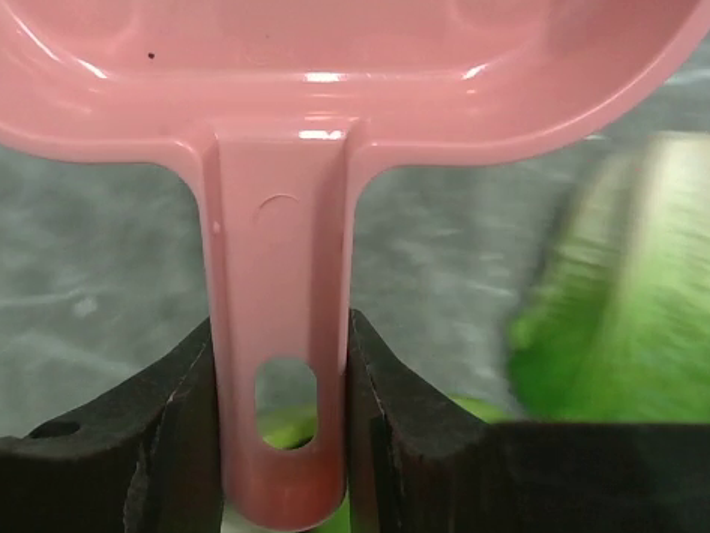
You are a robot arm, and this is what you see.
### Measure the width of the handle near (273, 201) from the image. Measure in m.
0.026 m

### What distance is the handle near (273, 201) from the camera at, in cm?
10.6 cm

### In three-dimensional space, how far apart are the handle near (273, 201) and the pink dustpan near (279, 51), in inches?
1.4 in

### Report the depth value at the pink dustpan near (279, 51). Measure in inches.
4.7 in

